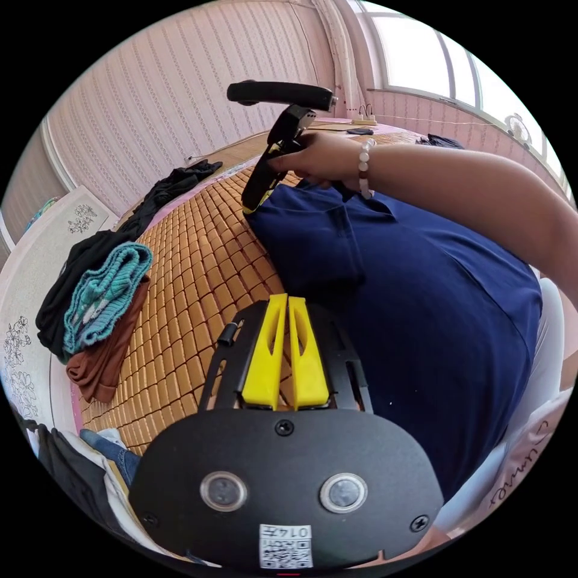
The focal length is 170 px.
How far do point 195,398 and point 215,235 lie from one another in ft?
1.10

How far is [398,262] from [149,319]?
1.567ft

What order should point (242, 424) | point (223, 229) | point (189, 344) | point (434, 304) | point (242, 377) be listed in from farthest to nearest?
point (223, 229) → point (189, 344) → point (434, 304) → point (242, 377) → point (242, 424)

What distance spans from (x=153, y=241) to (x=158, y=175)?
1.49 metres

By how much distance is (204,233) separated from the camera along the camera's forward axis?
384 mm

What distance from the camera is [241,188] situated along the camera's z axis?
496mm

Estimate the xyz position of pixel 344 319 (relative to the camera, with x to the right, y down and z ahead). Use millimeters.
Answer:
(65, 30, 201)

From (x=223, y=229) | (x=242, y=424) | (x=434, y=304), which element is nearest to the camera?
(x=242, y=424)

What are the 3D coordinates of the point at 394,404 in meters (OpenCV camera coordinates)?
(0.112, 0.119, 0.140)

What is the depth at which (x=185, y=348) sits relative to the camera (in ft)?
0.76

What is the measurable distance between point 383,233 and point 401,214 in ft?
0.31

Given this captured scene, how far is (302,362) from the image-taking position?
0.07 m

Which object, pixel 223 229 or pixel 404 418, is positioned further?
pixel 223 229

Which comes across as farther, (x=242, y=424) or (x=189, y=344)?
(x=189, y=344)

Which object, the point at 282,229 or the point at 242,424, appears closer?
the point at 242,424

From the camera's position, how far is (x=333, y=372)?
0.07 m

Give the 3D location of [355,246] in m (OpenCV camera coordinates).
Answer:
(0.101, -0.076, 0.250)

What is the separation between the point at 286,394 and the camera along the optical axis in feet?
0.56

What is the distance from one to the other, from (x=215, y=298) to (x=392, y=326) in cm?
26.8

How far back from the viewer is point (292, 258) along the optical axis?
261 millimetres

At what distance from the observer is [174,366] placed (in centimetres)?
22.2

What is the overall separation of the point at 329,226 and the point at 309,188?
0.576 ft

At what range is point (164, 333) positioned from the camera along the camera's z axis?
258 millimetres
